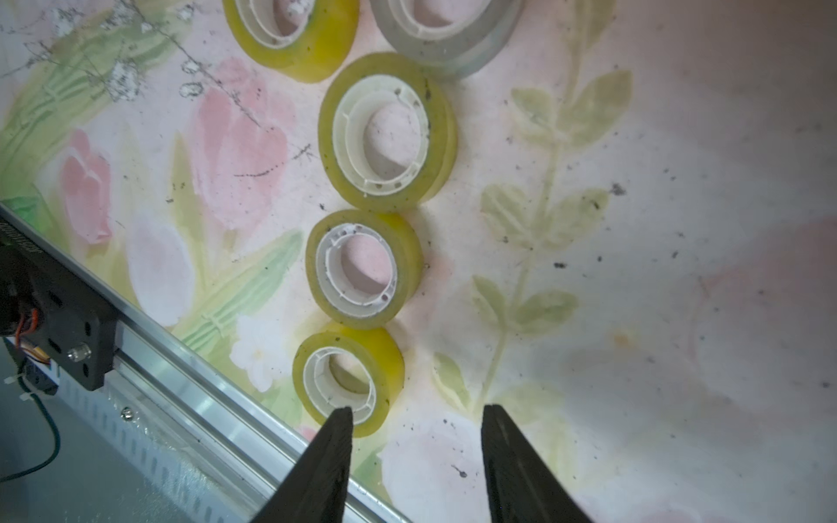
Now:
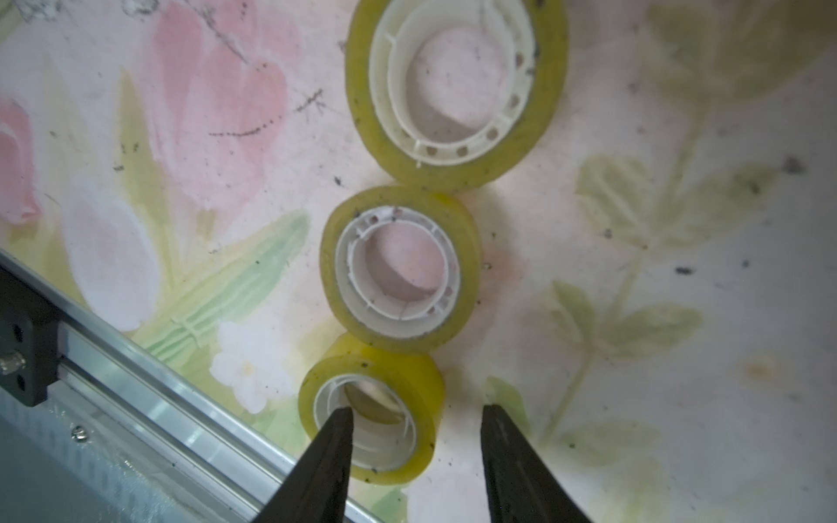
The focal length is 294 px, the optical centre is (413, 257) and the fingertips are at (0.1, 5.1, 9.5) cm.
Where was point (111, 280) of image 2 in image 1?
[159, 284]
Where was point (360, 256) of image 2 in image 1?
[336, 260]
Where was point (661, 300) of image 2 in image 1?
[547, 287]
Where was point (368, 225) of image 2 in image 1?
[339, 237]
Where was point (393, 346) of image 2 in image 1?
[356, 323]
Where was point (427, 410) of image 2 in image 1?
[383, 372]
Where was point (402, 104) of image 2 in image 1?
[358, 155]
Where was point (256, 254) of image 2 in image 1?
[265, 262]
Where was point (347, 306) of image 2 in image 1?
[325, 295]
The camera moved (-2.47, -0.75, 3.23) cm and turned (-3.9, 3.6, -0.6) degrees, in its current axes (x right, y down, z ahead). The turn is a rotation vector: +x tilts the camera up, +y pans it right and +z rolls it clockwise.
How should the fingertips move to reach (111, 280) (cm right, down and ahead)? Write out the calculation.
In image 1: (159, 284)
Lens distortion: small
Without the rotation = (159, 284) rotated by (3.9, -3.6, 0.6) degrees = (126, 262)
Disparity in y = 262 − 280 = -18 px
Pixels from centre = 262 − 257 = 5 px
Depth = (focal length × move down − pixels from centre × move ahead) / disparity = (294 × (-0.75) − 5 × 3.23) / (-18) = (-220.5 − 16.15) / (-18) = -236.65 / (-18) = 13.1 cm
Right of the camera = (x − centre x) × depth / focal length = (111 − 413) × 13.1 / 294 = -13.5 cm
Down from the camera = (y − centre y) × depth / focal length = (280 − 257) × 13.1 / 294 = 1.0 cm
Offset = (right, down, depth) − fingertips = (-13.5, 1.0, 13.1) − (0.1, 5.1, 9.5) = (-13.6, -4.1, 3.6) cm
Between the fingers? no
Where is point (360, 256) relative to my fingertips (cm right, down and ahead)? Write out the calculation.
In image 1: (336, 260)
Lens distortion: small
Without the rotation = (336, 260) rotated by (3.9, -3.6, 0.6) degrees = (316, 239)
Disparity in x = 316 − 360 = -44 px
Pixels from centre = 316 − 413 = -97 px
Depth = (focal length × move right − pixels from centre × move ahead) / disparity = (294 × (-2.47) − (-97) × 3.23) / (-44) = (-726.18 − (-313.31)) / (-44) = -412.87 / (-44) = 9.4 cm
Right of the camera = (x − centre x) × depth / focal length = (360 − 413) × 9.4 / 294 = -1.7 cm
Down from the camera = (y − centre y) × depth / focal length = (256 − 257) × 9.4 / 294 = 0.0 cm
Offset = (right, down, depth) − fingertips = (-1.7, 0.0, 9.4) − (0.1, 5.1, 9.5) = (-1.8, -5.1, -0.1) cm
Between the fingers? no
